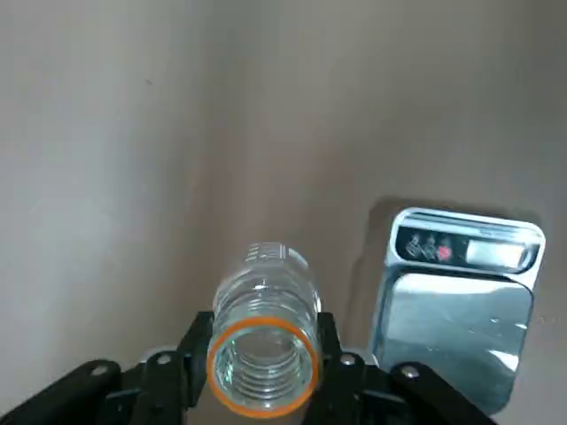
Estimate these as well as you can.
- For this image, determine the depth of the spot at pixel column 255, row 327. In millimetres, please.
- It's about 126 millimetres away.
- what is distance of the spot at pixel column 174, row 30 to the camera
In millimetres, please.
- Somewhere near 305 millimetres.
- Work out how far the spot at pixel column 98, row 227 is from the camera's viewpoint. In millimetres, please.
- The camera is 337 millimetres from the spot at pixel column 98, row 227.
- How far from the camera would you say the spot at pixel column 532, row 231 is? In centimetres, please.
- 33.0 centimetres, roughly.
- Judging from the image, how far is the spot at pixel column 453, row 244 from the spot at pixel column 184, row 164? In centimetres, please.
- Somewhere around 26.9 centimetres.
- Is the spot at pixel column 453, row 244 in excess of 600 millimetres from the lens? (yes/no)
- No
